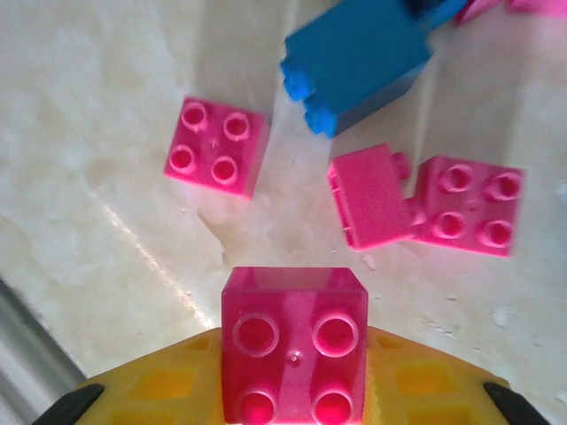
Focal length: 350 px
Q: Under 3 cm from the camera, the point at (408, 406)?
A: no
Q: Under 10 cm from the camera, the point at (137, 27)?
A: no
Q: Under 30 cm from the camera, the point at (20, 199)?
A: yes
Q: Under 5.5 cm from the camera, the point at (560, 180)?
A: no
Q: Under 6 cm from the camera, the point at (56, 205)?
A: no
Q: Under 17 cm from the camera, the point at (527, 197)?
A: yes
